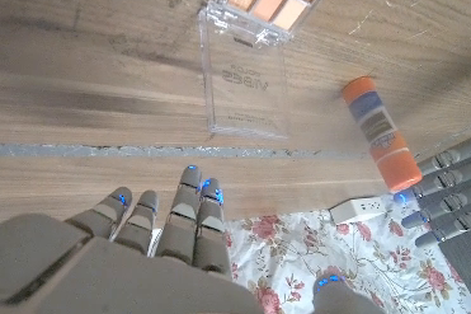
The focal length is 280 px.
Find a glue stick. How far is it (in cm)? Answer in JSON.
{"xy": [391, 155], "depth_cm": 25.3}
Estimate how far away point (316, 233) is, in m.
0.73
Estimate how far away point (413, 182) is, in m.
0.25
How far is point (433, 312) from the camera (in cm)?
76.4
